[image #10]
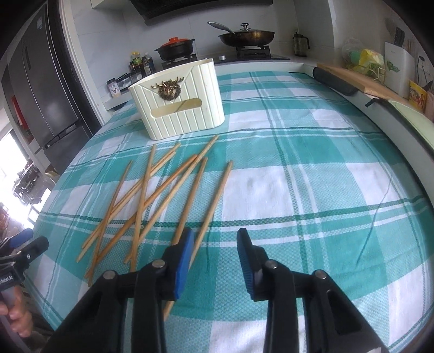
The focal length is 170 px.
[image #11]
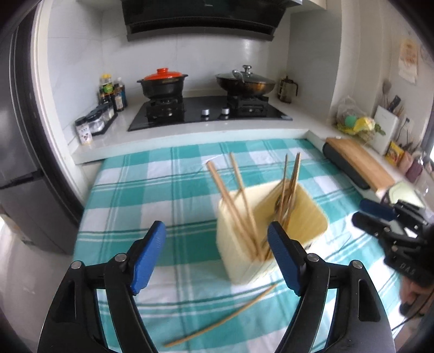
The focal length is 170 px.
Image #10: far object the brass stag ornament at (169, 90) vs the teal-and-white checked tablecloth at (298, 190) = The brass stag ornament.
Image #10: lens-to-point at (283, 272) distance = 6.7 centimetres.
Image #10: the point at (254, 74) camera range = 55.4 centimetres.
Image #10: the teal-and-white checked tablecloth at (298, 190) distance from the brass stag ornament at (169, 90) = 25.0 centimetres.
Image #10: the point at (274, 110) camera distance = 31.4 centimetres.
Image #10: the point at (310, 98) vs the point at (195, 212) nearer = The point at (195, 212).
